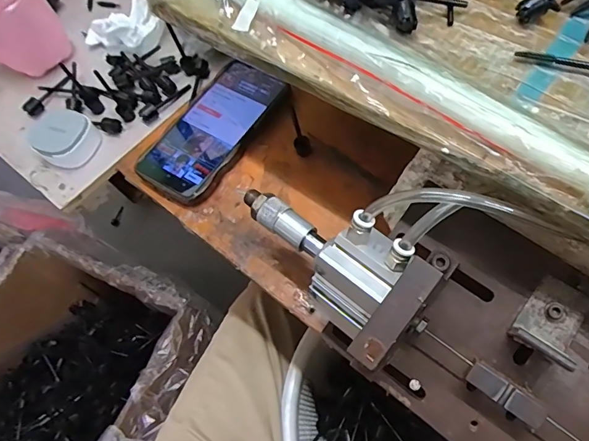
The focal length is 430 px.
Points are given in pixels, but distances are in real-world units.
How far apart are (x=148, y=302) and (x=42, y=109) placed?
32.0 centimetres

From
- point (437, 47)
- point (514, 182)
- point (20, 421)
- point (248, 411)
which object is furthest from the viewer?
point (20, 421)

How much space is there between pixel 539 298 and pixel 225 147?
30.6cm

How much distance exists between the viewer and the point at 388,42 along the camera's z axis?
10.71 inches

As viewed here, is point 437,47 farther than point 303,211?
No

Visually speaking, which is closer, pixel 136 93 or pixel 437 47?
pixel 437 47

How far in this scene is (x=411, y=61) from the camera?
257 mm

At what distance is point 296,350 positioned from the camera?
514mm

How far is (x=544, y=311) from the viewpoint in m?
0.269

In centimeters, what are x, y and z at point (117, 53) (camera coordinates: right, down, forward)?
(-19.0, -18.1, 50.6)

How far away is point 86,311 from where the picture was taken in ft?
2.835

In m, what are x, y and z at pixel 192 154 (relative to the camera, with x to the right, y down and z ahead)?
(-0.096, -0.063, 0.433)

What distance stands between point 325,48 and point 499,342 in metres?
0.231

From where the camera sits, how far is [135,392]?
611 mm

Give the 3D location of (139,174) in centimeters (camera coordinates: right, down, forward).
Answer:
(-14.6, -4.3, 43.7)

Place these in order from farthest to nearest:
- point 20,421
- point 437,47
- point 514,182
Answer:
point 20,421 → point 437,47 → point 514,182

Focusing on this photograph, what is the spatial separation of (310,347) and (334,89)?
1.093 feet

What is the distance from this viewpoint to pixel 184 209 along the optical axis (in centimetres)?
41.8

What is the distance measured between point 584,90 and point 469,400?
0.704 feet

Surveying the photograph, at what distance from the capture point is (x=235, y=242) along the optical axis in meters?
0.396

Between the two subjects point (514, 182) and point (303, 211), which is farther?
point (303, 211)

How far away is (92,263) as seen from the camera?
709 millimetres

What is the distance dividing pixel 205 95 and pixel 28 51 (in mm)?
193
